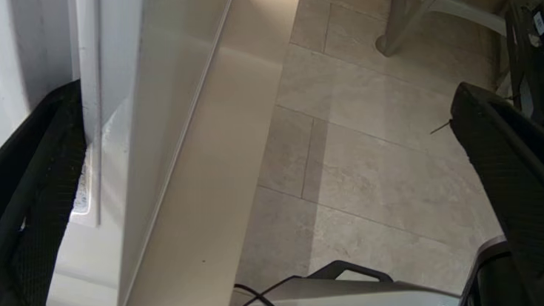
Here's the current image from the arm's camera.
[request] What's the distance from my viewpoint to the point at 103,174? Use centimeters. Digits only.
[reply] 15.5
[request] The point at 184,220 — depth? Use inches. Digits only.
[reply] 14.1
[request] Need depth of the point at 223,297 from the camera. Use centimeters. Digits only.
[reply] 33.7
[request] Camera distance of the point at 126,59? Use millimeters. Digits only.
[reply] 114
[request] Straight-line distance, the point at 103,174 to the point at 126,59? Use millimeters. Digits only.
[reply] 54
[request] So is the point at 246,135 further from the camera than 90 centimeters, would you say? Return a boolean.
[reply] false
